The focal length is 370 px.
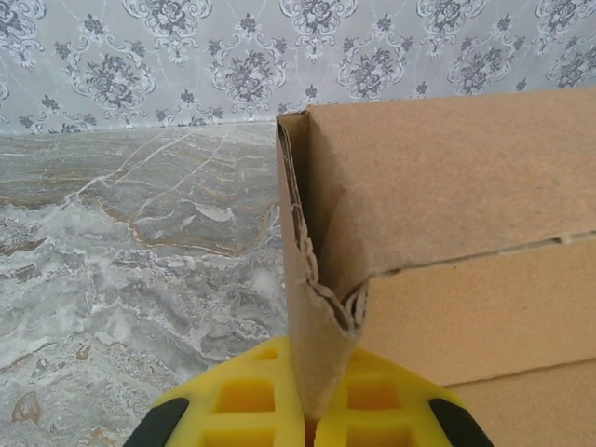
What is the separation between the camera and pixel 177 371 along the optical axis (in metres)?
0.204

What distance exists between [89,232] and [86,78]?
0.139 meters

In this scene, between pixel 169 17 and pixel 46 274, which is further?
pixel 169 17

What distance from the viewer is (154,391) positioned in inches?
7.76

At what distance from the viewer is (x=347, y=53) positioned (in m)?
0.327

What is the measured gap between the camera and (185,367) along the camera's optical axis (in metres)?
0.206

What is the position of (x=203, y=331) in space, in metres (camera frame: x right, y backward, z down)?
(-0.059, -0.219, 0.065)

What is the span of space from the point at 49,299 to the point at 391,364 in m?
0.230

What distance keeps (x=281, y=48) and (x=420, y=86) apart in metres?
0.149

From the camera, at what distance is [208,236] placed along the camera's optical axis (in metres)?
0.261

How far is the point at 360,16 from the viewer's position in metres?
0.303

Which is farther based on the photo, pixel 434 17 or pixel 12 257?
pixel 434 17

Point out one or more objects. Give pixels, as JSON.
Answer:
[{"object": "box", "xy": [447, 178]}]

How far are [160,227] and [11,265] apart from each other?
9.5 cm

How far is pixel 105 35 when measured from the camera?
10.99 inches

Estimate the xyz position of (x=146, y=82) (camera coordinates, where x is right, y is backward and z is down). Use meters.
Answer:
(-0.135, -0.315, -0.123)

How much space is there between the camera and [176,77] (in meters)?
0.316

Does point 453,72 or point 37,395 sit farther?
point 453,72
